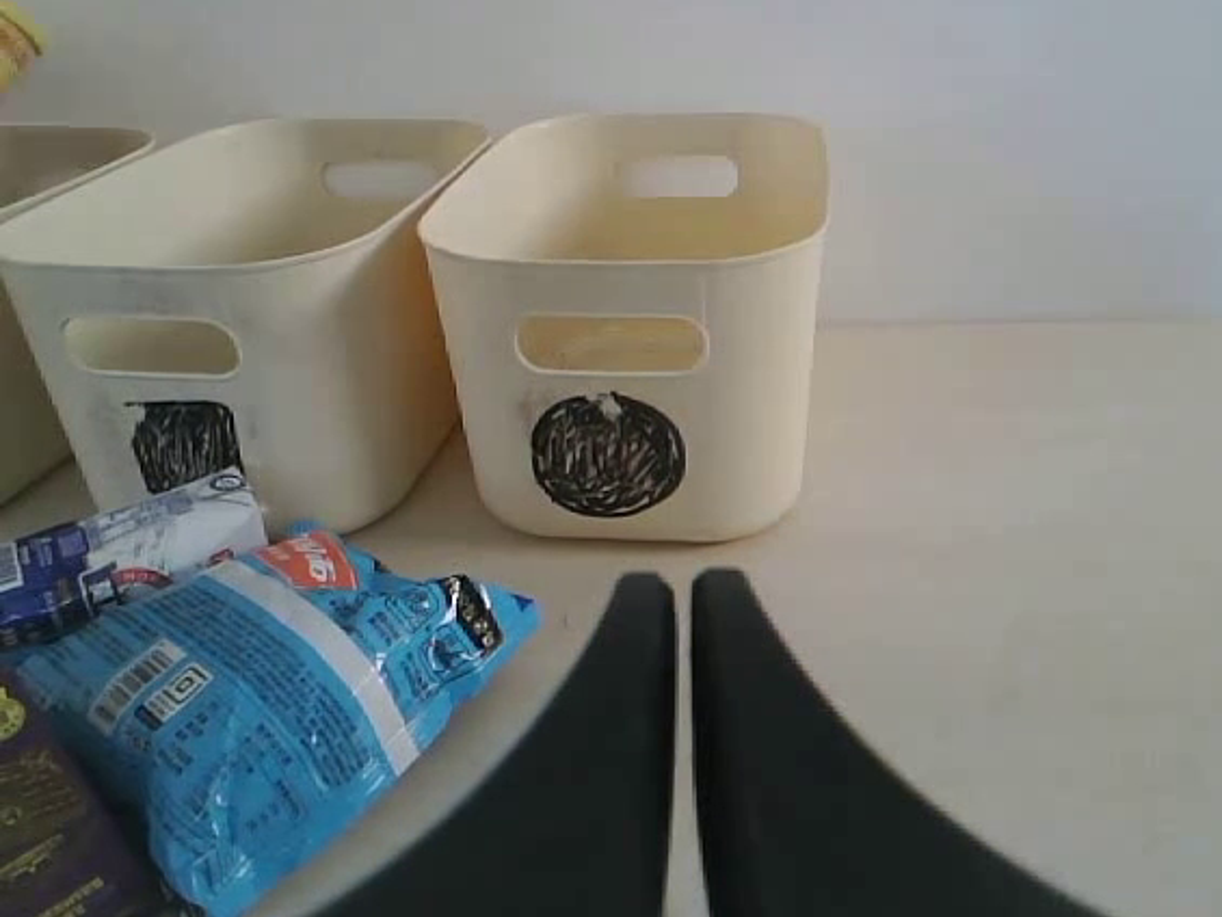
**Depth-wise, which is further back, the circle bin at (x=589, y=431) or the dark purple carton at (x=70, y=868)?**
circle bin

